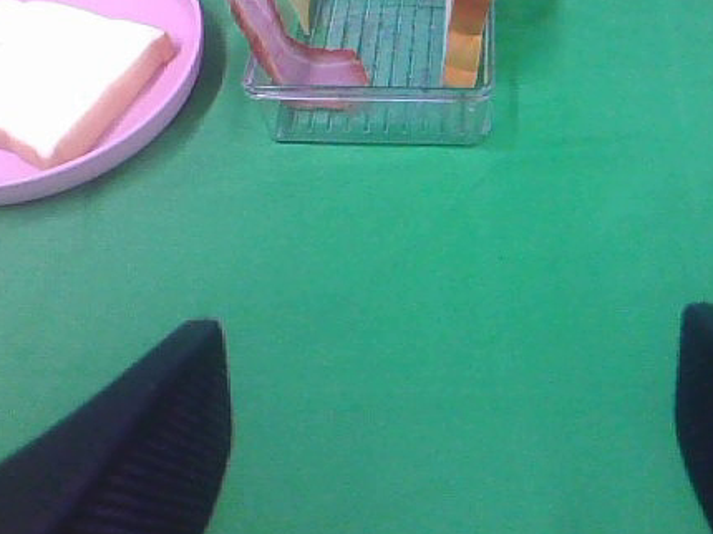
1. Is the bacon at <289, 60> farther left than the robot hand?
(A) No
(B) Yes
(B) Yes
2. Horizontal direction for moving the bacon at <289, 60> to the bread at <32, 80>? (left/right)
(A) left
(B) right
(A) left
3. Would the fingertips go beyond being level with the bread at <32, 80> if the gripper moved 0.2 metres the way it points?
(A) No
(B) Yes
(A) No
